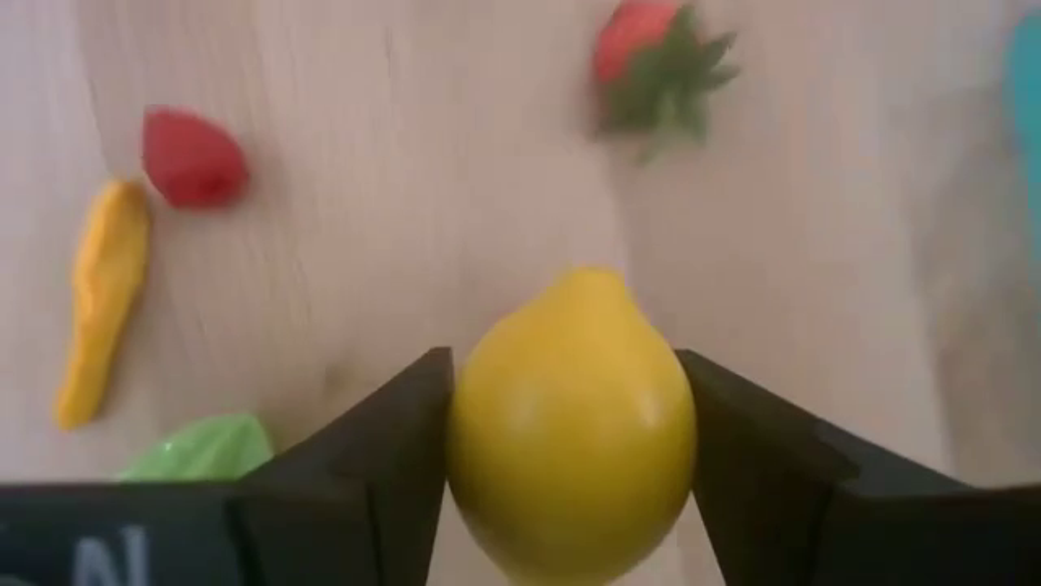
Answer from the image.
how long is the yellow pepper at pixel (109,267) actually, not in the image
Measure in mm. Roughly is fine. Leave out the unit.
66

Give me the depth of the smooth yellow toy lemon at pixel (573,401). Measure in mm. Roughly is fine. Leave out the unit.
78

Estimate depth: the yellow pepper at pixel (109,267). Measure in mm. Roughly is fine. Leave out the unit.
136

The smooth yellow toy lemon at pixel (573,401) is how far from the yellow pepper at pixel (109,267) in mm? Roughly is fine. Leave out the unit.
130

